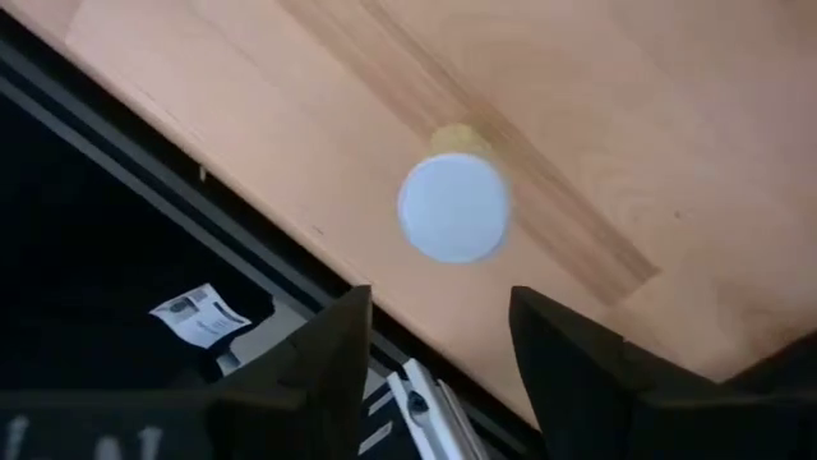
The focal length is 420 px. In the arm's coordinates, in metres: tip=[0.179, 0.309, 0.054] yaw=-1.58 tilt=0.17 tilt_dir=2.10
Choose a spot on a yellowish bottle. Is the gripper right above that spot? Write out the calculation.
Yellowish bottle: at (456, 206)
Going straight down, the gripper lands at: (456, 208)
Gap right in the image: about 0.001 m
Gap up in the image: about 0.028 m
Image right, in the arm's axes = (cos(yaw), sin(yaw)) = (cos(-1.58), sin(-1.58)) = (-0.009, -1.000)
Image up, in the arm's axes = (-sin(yaw), cos(yaw)) = (1.000, -0.009)
Move = gap right * image right + gap up * image up = 0.001 * (-0.009, -1.000) + 0.028 * (1.000, -0.009) = (0.028, -0.001) m
New position = tip + move = (0.179, 0.309) + (0.028, -0.001) = (0.207, 0.308) m
Length of the move = sqrt(0.028^2 + (-0.001)^2) = 0.028 m
Lined up (within 0.02 m)? 0.028 >= 0.02, so no
